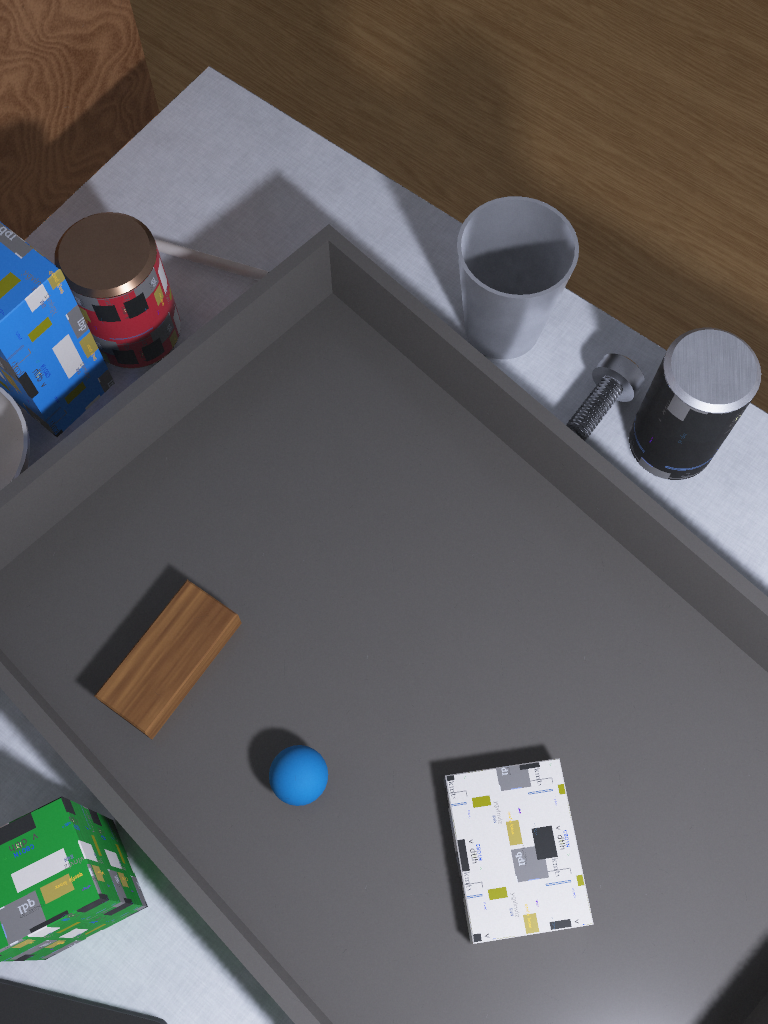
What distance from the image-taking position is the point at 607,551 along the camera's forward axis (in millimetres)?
813

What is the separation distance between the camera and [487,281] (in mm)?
877

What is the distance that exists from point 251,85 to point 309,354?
3.545ft

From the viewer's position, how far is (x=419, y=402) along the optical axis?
0.860 m

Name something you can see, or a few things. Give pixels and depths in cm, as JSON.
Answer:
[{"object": "cup", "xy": [516, 264], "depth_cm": 86.2}, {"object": "can", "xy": [693, 402], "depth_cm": 72.9}]

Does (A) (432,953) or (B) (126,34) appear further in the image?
(B) (126,34)

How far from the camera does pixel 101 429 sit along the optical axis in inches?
30.53

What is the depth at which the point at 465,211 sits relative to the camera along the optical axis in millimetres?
1687

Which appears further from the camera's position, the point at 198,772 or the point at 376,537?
the point at 376,537

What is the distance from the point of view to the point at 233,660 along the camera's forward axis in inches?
30.80

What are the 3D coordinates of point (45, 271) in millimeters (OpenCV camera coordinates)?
(-224, -159, 721)

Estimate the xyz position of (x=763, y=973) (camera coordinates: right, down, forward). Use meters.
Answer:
(0.246, 0.300, 0.706)

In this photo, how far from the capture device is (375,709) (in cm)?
76.9

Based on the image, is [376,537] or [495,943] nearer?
[495,943]

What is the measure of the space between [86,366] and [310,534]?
21.1 centimetres

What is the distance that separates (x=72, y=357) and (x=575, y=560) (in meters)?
0.401

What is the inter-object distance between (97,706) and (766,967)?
0.483 meters

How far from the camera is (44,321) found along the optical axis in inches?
29.28
